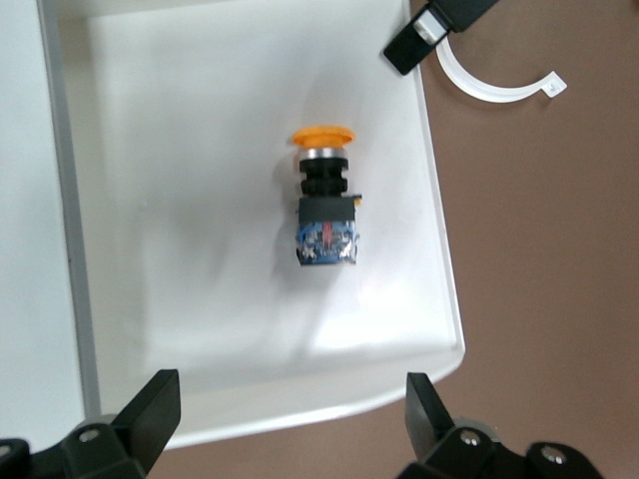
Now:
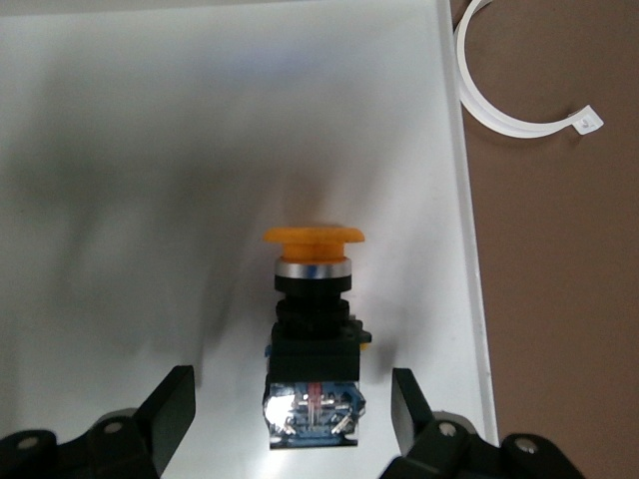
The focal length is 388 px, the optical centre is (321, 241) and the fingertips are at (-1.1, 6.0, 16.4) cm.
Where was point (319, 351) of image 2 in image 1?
[329, 200]
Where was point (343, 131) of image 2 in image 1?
[342, 76]
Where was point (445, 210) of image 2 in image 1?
[412, 126]
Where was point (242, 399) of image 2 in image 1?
[279, 255]
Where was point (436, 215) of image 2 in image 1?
[405, 130]
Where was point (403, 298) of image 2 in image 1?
[386, 184]
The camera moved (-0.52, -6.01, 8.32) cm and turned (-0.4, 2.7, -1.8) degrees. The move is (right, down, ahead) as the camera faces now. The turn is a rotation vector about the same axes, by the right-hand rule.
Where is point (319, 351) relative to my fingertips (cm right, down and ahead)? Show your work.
In image 1: (329, 200)
Lens distortion: small
Corrected for the turn = (329, 200) rotated by (0.4, -2.7, 1.8) degrees = (312, 197)
Parallax in y = 197 - 351 = -154 px
Pixels from centre = 197 - 241 = -44 px
Depth = (focal length × move down - pixels from centre × move ahead) / parallax = (388 × (-6.01) - (-44) × 8.32) / (-154) = (-2331.88 - (-366.08)) / (-154) = -1965.8 / (-154) = 12.8 cm
Right of the camera = (x - centre x) × depth / focal length = (319 - 321) × 12.8 / 388 = -0.1 cm
Down from the camera = (y - centre y) × depth / focal length = (351 - 241) × 12.8 / 388 = 3.6 cm
Offset = (right, down, depth) - fingertips = (-0.1, 3.6, 12.8) - (-1.1, 6.0, 16.4) = (1.0, -2.4, -3.6) cm
Between the fingers? no
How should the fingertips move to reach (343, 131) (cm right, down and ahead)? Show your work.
In image 1: (342, 76)
Lens distortion: small
Corrected for the turn = (342, 76) rotated by (0.4, -2.7, 1.8) degrees = (329, 74)
Parallax in y = 74 - 131 = -57 px
Pixels from centre = 74 - 241 = -167 px
Depth = (focal length × move down - pixels from centre × move ahead) / parallax = (388 × (-6.01) - (-167) × 8.32) / (-57) = (-2331.88 - (-1389.44)) / (-57) = -942.44 / (-57) = 16.5 cm
Right of the camera = (x - centre x) × depth / focal length = (343 - 321) × 16.5 / 388 = 0.9 cm
Down from the camera = (y - centre y) × depth / focal length = (131 - 241) × 16.5 / 388 = -4.7 cm
Offset = (right, down, depth) - fingertips = (0.9, -4.7, 16.5) - (-1.1, 6.0, 16.4) = (2.0, -10.7, 0.1) cm
Between the fingers? no
